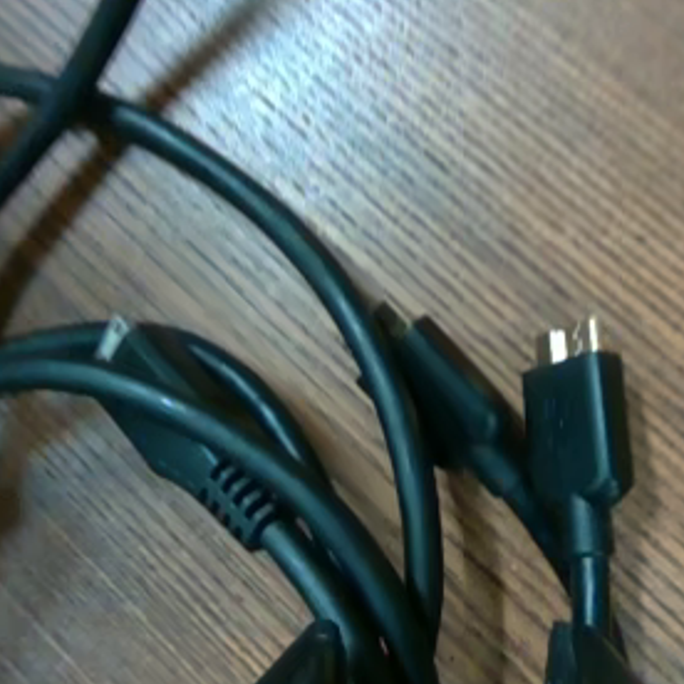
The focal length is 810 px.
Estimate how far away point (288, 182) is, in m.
0.14
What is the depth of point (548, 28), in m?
0.13
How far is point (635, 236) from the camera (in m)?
0.13
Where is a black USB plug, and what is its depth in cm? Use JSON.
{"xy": [576, 407], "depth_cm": 11.5}
